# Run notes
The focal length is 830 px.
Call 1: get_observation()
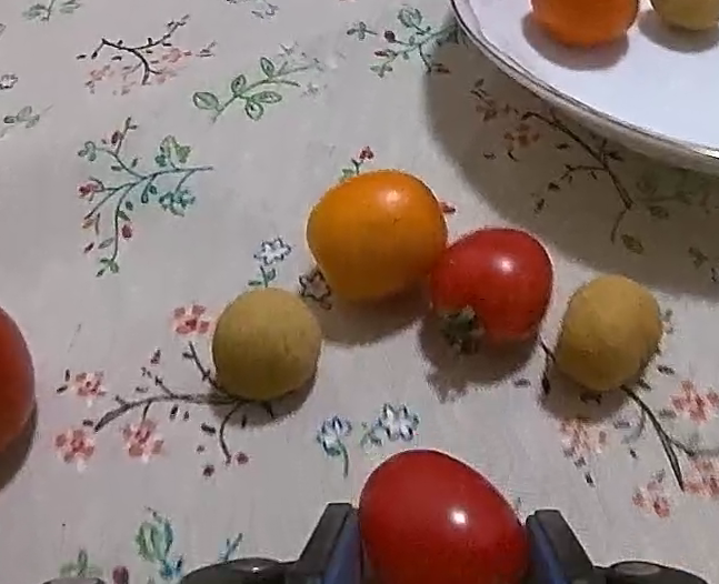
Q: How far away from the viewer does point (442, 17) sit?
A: ~29.2 cm
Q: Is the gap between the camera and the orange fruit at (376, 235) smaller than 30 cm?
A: Yes
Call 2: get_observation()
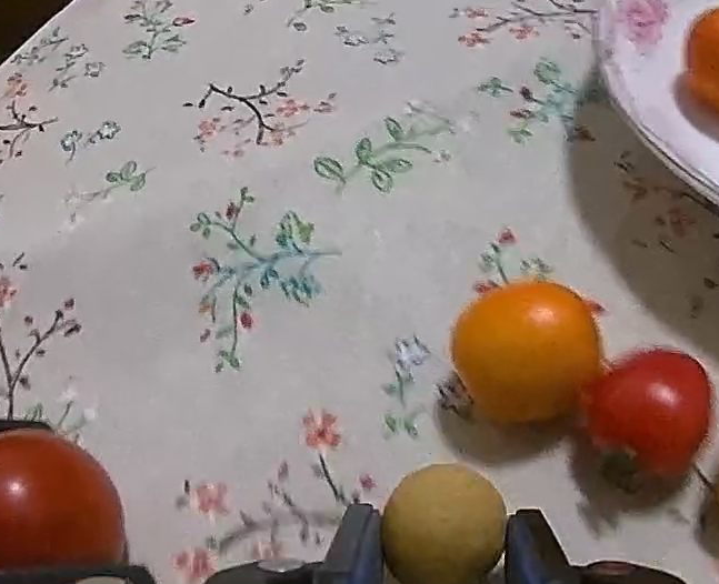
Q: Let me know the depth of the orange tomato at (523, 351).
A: ~17.7 cm
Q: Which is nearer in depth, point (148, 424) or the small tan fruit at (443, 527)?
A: The small tan fruit at (443, 527)
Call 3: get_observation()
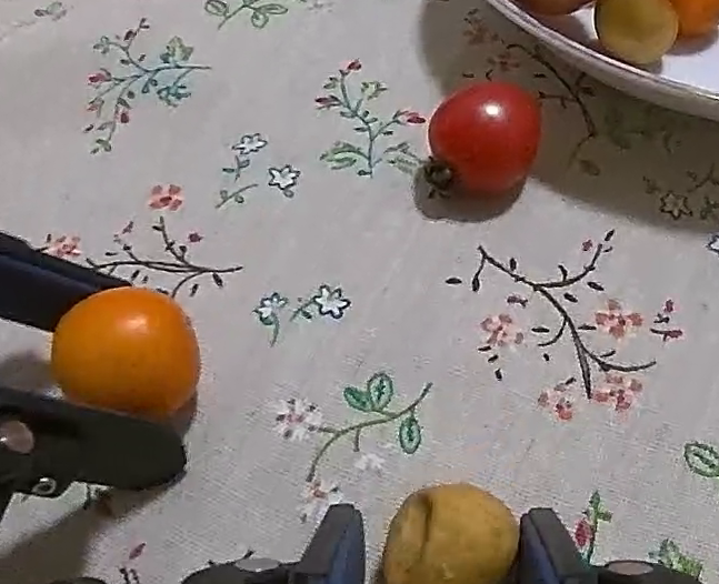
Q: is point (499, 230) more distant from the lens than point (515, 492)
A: Yes
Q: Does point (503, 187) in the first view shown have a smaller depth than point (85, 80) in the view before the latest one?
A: Yes
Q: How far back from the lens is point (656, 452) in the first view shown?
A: ~17.8 cm
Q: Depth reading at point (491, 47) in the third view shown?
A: ~26.3 cm
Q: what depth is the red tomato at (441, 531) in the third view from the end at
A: ~12.9 cm
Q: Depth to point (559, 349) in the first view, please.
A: ~18.6 cm
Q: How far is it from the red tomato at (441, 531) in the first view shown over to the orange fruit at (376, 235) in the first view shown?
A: ~8.7 cm
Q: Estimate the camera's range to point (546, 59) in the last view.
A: ~25.6 cm
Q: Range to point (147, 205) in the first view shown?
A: ~24.6 cm
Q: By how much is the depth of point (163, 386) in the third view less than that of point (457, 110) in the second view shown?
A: 8.9 cm
